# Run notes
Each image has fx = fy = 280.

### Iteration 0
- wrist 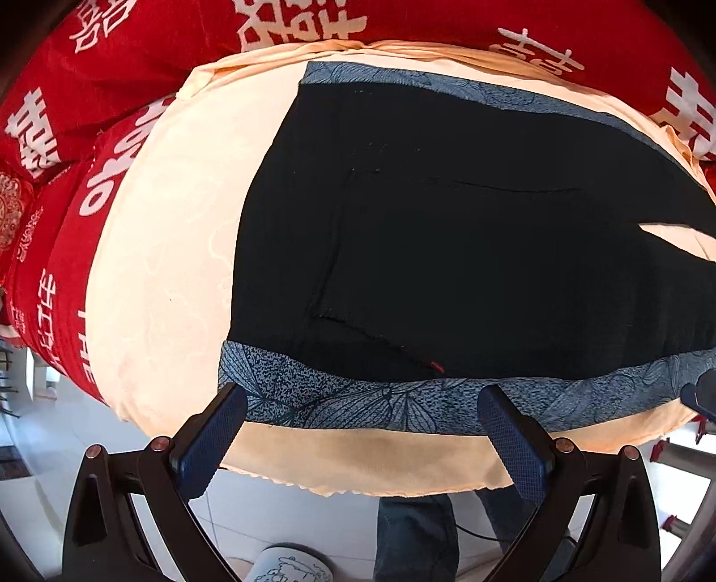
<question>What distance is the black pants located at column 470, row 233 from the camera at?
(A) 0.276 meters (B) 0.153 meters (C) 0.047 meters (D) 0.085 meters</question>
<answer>B</answer>
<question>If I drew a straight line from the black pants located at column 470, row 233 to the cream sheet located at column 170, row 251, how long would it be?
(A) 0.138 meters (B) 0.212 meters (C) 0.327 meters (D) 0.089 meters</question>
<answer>B</answer>
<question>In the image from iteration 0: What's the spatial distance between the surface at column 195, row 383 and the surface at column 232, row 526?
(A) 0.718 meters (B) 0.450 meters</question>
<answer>A</answer>
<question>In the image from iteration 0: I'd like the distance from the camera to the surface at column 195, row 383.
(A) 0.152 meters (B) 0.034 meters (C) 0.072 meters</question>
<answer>A</answer>

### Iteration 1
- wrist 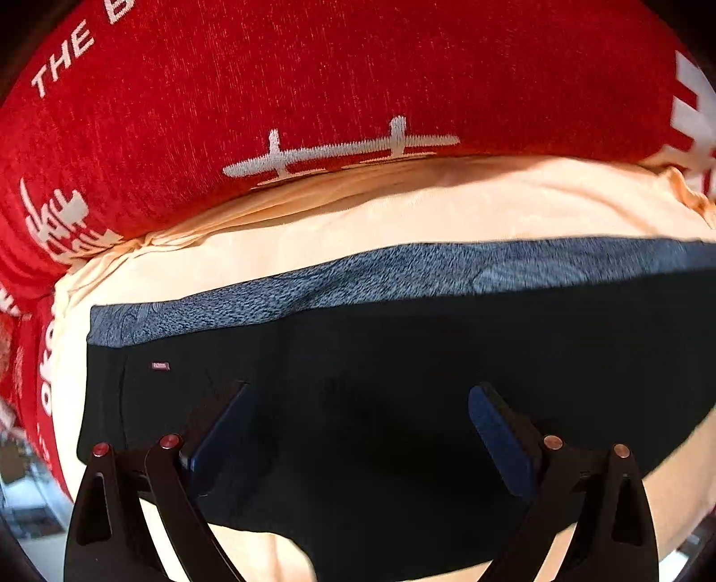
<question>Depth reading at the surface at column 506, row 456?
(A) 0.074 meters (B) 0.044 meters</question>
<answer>A</answer>
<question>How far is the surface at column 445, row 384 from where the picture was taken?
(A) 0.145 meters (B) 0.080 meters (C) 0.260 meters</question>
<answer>A</answer>
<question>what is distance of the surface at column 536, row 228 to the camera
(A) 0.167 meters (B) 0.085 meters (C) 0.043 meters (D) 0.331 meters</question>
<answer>A</answer>

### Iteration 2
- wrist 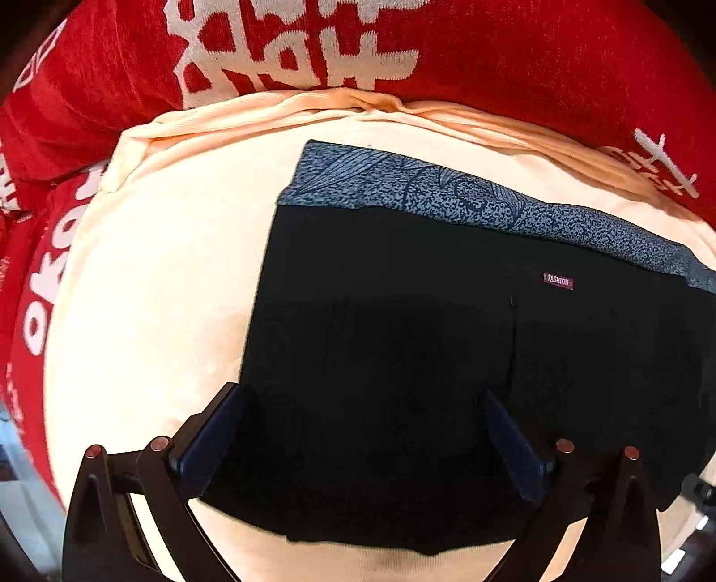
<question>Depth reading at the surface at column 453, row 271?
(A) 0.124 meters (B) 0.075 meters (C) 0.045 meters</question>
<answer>A</answer>
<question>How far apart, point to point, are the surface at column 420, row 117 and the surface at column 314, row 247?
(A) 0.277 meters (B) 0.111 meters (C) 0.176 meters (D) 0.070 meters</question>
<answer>B</answer>

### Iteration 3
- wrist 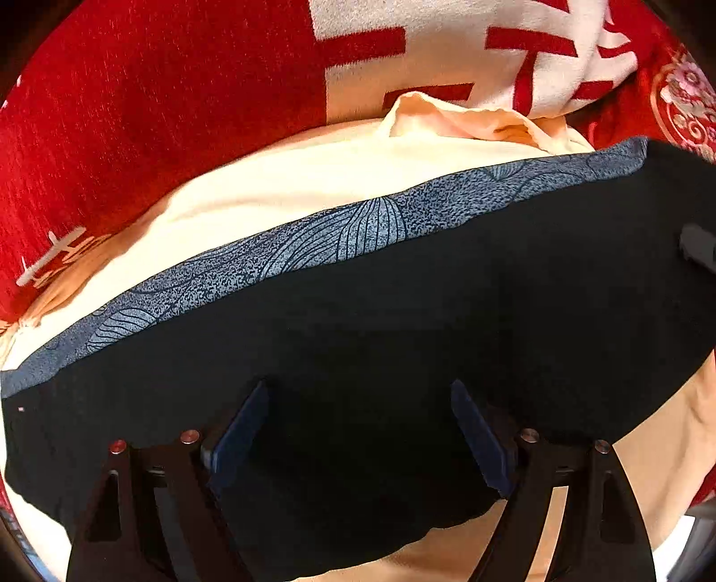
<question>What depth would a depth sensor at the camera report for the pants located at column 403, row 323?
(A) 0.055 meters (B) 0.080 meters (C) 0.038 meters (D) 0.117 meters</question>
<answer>D</answer>
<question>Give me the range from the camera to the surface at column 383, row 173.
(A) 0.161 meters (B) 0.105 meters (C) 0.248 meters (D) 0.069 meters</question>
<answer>A</answer>
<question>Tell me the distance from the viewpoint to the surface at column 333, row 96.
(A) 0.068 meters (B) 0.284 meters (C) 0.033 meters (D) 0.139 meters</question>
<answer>D</answer>

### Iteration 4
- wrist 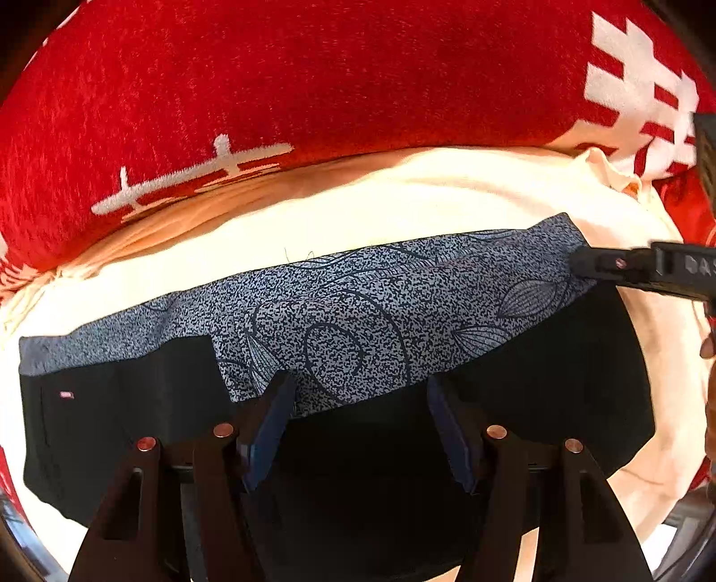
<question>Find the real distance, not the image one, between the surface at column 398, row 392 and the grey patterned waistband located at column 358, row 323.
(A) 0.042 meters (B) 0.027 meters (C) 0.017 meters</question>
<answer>A</answer>
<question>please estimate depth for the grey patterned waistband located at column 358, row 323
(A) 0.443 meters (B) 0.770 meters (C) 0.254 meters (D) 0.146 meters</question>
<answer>D</answer>
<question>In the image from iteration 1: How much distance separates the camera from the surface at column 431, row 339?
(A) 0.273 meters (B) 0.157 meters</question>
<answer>B</answer>
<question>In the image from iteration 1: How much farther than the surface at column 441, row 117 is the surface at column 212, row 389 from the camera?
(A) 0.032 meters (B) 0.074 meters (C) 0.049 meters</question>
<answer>A</answer>
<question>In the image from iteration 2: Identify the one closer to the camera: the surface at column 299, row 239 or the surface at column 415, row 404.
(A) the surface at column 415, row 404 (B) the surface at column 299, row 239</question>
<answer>A</answer>
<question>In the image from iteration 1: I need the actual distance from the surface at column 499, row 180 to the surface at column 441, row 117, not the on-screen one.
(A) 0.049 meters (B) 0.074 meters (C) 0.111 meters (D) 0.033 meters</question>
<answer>B</answer>
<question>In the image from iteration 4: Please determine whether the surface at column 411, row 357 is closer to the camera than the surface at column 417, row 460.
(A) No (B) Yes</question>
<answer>A</answer>
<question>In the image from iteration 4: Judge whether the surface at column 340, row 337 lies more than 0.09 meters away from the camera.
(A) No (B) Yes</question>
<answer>B</answer>
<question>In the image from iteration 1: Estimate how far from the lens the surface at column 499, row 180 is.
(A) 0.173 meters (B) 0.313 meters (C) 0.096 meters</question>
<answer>A</answer>
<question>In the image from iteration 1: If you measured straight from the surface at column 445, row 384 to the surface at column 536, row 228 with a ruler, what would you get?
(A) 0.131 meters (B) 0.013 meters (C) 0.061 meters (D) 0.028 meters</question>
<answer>A</answer>
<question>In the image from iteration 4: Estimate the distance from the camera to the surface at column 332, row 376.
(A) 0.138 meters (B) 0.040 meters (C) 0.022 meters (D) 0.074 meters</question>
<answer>A</answer>
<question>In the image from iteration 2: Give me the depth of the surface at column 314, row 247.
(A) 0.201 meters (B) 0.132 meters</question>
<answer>B</answer>
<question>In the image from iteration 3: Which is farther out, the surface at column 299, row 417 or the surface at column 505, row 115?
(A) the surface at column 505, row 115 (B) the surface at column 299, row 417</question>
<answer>A</answer>
